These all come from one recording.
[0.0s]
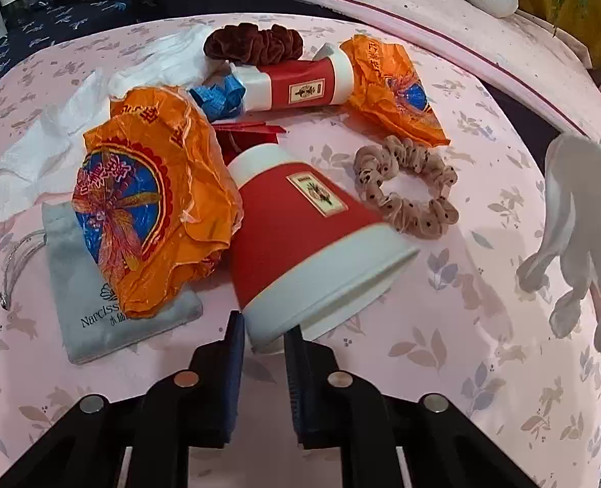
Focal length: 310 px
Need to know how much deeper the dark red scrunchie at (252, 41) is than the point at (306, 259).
around 2.6 inches
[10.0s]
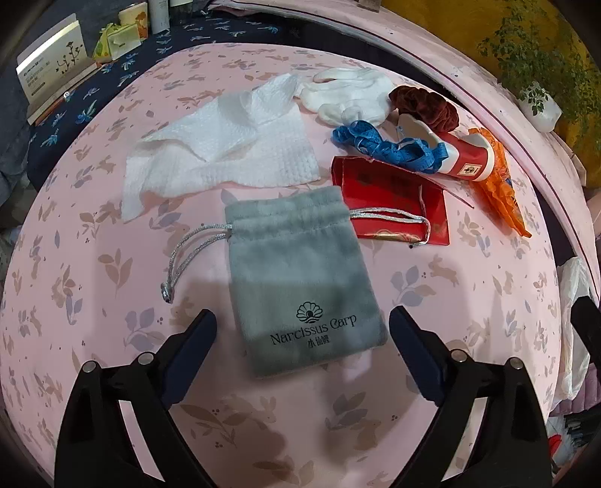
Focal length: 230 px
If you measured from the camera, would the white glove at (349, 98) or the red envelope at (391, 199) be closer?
the red envelope
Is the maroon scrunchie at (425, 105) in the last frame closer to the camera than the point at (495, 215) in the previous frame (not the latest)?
yes
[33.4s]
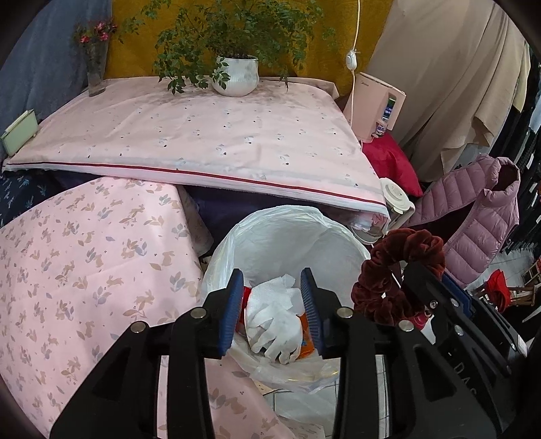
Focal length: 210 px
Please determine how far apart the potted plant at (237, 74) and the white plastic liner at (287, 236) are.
around 20.3 inches
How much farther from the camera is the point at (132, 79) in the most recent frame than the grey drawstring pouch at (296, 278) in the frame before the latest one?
22.6 inches
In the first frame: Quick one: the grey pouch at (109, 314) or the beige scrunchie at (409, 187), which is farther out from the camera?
the beige scrunchie
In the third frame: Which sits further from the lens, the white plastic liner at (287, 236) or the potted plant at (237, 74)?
the potted plant
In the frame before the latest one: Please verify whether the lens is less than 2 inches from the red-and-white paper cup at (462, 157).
no
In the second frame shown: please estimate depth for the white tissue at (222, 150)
around 5.8 inches
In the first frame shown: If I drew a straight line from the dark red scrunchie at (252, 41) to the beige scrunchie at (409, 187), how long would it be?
around 5.8 inches
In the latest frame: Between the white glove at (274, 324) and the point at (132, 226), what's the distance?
around 11.7 inches
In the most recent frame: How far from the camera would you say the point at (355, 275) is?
around 12.7 inches
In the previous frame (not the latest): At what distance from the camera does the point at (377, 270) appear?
around 5.3 inches
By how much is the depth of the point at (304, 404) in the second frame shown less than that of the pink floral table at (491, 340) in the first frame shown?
2.2 inches
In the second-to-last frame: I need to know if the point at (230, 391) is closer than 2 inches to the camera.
no
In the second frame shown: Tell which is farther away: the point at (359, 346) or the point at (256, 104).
the point at (256, 104)
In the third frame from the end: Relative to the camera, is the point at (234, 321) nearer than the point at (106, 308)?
yes
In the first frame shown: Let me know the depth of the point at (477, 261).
around 7.0 inches
